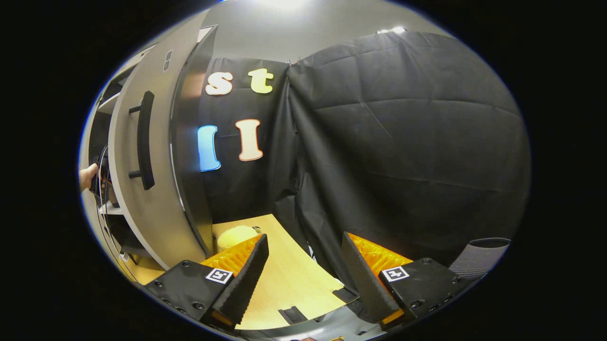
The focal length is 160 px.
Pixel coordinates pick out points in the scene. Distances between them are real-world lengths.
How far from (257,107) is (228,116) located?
21.9 centimetres

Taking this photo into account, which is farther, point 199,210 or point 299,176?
point 299,176

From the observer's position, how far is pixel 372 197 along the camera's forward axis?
0.662 m

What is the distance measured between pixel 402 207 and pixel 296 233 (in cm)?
75.8

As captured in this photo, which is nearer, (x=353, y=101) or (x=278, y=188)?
(x=353, y=101)

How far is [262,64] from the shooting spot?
85.0cm

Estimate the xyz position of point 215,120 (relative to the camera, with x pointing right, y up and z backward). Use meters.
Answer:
(-0.534, 0.369, -0.749)

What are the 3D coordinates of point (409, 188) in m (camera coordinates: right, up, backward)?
(0.430, -0.067, -0.507)

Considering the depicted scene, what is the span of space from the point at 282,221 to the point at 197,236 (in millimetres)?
762

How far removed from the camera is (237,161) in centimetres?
88.1

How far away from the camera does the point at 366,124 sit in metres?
0.586

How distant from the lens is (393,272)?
61mm

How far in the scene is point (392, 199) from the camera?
0.575 metres

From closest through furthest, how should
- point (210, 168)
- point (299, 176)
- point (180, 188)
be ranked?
1. point (180, 188)
2. point (210, 168)
3. point (299, 176)

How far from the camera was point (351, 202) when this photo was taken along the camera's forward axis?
73.8 centimetres

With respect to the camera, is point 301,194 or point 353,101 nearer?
point 353,101

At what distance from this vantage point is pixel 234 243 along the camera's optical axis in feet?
1.582

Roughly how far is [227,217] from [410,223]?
1030mm

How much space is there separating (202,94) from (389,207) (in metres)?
1.252

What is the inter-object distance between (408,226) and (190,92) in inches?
40.33

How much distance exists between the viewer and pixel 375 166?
0.606 meters

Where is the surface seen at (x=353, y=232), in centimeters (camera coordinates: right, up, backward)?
(26.7, -35.7, -72.8)

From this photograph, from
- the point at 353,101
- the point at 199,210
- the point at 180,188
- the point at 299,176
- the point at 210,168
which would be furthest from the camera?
the point at 299,176
